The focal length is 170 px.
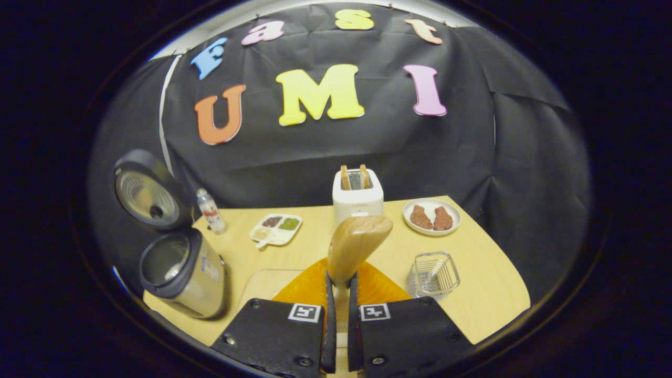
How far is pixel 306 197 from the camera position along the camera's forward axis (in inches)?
29.48

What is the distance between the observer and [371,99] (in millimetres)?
596

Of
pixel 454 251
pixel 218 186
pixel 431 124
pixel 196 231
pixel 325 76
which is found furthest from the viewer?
pixel 218 186

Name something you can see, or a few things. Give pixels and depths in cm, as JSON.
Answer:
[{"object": "wooden spoon", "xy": [356, 244], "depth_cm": 8.6}]

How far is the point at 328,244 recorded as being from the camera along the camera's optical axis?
17.90 inches

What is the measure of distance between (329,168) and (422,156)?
424 millimetres

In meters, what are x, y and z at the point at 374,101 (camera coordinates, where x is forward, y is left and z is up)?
(0.598, -0.154, 0.432)

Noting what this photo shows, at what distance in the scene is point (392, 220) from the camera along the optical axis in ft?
1.735

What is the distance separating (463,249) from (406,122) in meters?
0.586

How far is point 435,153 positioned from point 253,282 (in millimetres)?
871

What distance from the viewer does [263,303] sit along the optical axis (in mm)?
61

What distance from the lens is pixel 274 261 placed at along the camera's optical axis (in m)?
0.398

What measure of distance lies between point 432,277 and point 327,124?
2.240ft

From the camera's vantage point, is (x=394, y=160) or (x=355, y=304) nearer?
(x=355, y=304)

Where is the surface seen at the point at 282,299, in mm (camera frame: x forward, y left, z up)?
(74, 31, -69)

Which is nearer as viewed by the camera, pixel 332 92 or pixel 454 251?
pixel 454 251

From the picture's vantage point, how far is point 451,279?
237 mm

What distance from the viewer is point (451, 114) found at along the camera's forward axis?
58.2 cm
